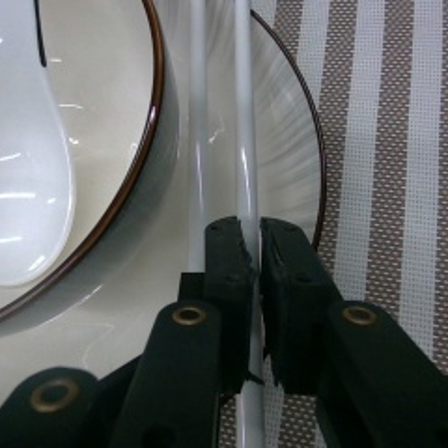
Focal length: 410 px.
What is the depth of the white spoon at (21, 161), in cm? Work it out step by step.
Real size ≈ 7.3 cm
Opposite edges: (4, 286), (38, 50)
Size in pixels = √((38 - 4)² + (286 - 50)²) = 238 px
Distance = focal length × real size / size in pixels = 410 × 7.3 / 238 = 12.6 cm
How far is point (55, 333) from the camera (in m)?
0.143
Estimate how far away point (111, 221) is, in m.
0.079
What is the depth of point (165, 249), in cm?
14.5
